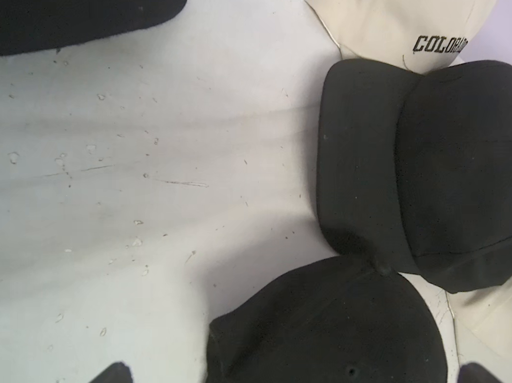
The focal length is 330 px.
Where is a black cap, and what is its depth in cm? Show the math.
Location: (444, 165)
Opposite edges: (443, 287), (446, 68)
Span in pixels = √((446 - 443)² + (287 - 68)²) = 219 px
True span ≈ 18.2 cm
Distance from the camera = focal length × true span / span in pixels = 330 × 18.2 / 219 = 27.4 cm
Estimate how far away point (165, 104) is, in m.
0.21
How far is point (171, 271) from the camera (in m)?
0.20
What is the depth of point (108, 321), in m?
0.17
